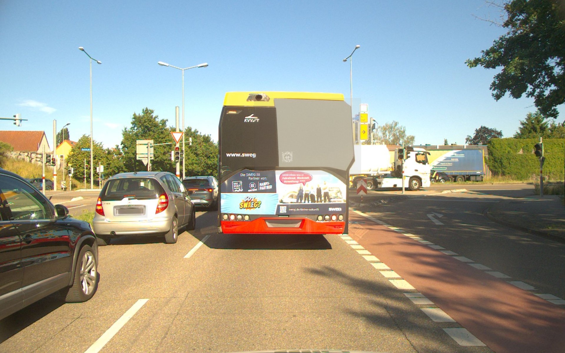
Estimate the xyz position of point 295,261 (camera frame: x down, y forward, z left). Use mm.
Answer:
(1489, 8462, -147)

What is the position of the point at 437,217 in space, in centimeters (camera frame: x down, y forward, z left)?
(152, 1729, -548)

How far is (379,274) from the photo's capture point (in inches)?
291

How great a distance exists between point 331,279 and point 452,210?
1438 centimetres

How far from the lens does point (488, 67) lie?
14.7 m

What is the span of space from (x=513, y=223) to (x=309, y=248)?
7981 millimetres

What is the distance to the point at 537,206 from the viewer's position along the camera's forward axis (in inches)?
769

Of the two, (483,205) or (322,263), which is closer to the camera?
(322,263)

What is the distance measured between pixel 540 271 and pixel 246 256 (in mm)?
5033

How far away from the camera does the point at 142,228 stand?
33.3 feet

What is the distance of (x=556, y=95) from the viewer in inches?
606

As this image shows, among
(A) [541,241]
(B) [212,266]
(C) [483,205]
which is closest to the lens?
(B) [212,266]

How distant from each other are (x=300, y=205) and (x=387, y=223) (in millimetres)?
6823

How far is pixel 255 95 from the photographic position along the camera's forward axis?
9.17 m

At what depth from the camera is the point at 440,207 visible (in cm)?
2154

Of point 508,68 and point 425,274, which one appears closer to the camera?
point 425,274

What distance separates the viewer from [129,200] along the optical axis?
1027 centimetres

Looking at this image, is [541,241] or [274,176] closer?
[274,176]

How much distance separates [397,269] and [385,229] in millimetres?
5646

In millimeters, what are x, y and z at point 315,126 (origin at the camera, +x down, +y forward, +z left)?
(-860, 9069, -541)

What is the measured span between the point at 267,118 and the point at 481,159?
51.4 meters

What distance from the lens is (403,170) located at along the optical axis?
3694 cm

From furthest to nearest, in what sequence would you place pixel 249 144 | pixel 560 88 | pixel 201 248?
pixel 560 88
pixel 201 248
pixel 249 144
